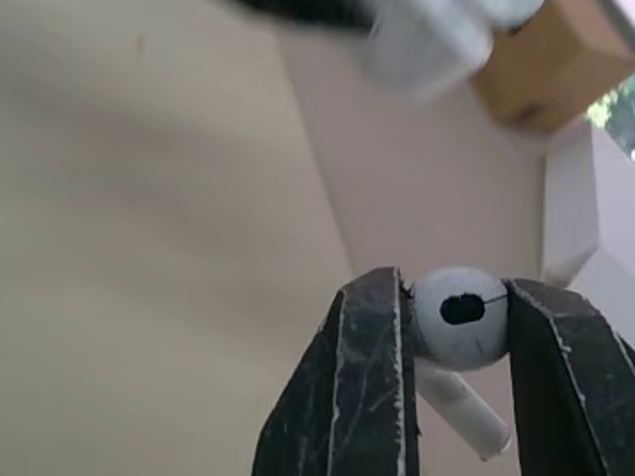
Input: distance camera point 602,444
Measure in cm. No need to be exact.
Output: 6 cm
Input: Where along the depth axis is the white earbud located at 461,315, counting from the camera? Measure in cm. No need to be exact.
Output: 9 cm
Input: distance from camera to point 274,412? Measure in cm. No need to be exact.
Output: 7 cm
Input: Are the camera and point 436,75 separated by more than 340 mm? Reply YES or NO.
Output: NO
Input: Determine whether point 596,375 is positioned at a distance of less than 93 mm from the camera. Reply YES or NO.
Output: YES
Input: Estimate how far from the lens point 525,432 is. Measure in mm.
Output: 82 mm
